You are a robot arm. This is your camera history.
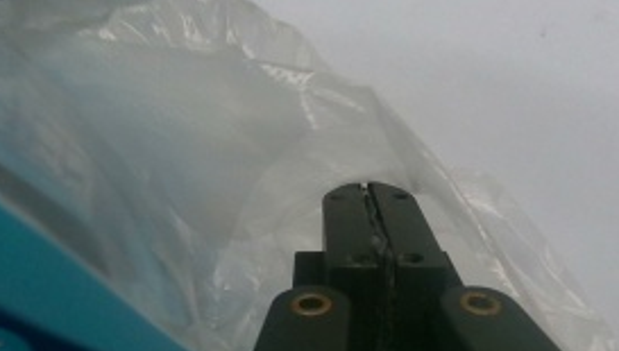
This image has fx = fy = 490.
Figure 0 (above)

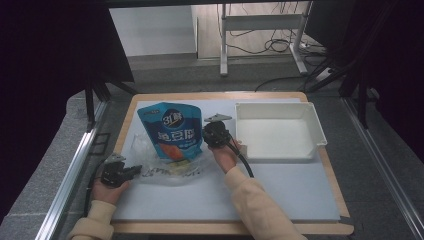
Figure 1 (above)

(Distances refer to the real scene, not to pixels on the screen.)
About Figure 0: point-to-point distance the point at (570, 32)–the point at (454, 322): 22.7 cm
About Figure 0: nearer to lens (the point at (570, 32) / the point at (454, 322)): the point at (454, 322)
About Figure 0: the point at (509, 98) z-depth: 22.1 cm
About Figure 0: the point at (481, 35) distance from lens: 25.1 cm
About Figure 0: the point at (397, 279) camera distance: 7.6 cm
